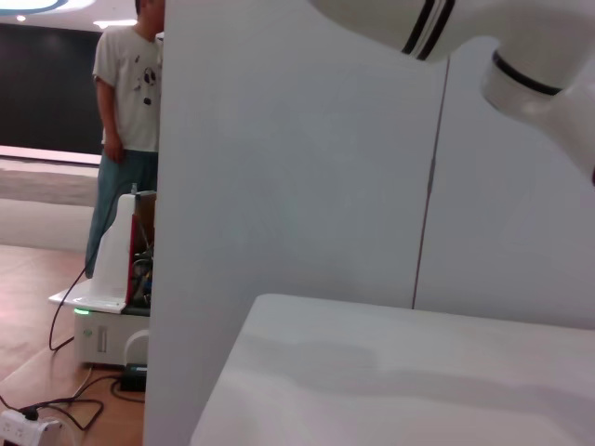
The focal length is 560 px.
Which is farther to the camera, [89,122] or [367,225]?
[89,122]

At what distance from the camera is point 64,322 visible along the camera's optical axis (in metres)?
2.022

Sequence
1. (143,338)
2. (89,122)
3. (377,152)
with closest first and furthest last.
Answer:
(377,152) < (143,338) < (89,122)

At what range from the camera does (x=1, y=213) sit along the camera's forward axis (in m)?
3.125

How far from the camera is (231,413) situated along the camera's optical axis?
1.426 ft

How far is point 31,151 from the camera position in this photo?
395.2 centimetres

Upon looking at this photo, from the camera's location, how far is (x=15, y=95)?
3.884 metres

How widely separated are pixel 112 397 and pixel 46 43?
9.966 ft

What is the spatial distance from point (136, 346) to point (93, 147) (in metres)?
2.620

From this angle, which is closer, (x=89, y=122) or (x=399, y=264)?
(x=399, y=264)

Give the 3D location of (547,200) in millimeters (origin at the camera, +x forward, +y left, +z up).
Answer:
(701, -301, 31)

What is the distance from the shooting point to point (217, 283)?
75.7cm

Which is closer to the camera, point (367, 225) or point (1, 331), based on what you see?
point (367, 225)

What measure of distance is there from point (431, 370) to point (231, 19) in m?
0.472

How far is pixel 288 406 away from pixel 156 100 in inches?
62.71

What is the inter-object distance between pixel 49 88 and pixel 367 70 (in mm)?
3726

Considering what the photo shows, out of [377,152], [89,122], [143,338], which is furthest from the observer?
[89,122]

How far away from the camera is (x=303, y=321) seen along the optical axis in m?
0.639

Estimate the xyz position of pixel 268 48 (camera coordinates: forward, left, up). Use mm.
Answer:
(699, 44, 218)

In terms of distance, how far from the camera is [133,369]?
5.406 feet

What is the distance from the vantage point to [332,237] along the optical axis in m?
0.732

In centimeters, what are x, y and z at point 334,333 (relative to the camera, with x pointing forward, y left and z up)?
(61.6, -3.3, -11.9)

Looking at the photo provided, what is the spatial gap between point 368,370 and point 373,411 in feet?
0.241
